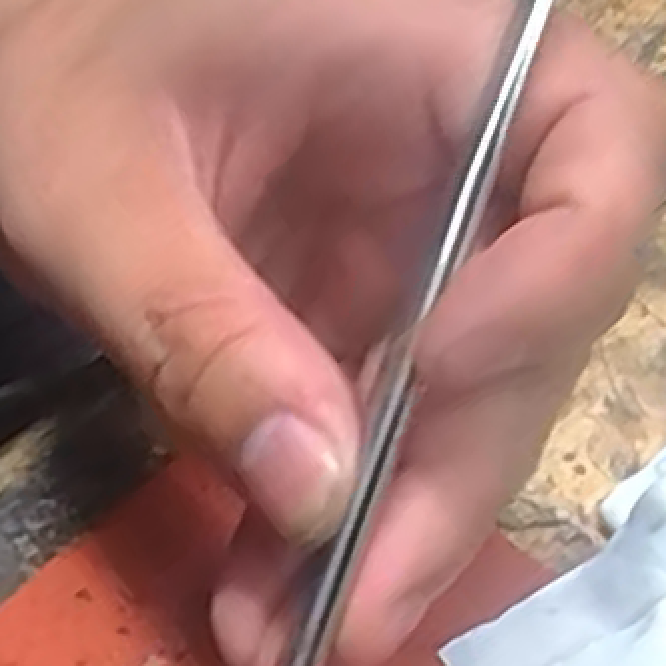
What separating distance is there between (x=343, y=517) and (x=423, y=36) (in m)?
0.064

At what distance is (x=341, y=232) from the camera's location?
0.644 ft

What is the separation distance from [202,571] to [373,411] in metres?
0.065

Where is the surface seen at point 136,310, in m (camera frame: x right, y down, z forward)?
(-0.026, -0.003, 0.172)

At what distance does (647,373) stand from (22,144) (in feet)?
0.401

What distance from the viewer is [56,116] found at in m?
0.190

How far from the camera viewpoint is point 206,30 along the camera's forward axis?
0.610 feet

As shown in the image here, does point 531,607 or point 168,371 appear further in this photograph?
point 531,607

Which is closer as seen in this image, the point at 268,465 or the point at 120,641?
the point at 268,465

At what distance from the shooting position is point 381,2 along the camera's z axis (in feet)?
0.564

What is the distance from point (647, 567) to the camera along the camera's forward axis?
196 millimetres

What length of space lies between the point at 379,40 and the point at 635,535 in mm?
88

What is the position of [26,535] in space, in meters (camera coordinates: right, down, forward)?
(-0.054, 0.036, 0.225)

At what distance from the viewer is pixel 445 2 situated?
16.8cm

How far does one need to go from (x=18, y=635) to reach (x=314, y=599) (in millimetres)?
69

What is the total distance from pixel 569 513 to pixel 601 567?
0.064 feet

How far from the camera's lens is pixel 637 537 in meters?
0.199

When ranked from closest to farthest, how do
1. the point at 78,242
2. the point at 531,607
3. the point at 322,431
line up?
the point at 322,431 → the point at 78,242 → the point at 531,607

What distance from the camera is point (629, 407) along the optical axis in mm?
235

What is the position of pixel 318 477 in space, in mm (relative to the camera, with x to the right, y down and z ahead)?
(-2, 18, 157)

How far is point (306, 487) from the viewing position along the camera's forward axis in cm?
15.8

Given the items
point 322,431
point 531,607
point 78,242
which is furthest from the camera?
point 531,607

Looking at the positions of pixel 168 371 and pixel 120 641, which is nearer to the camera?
pixel 168 371
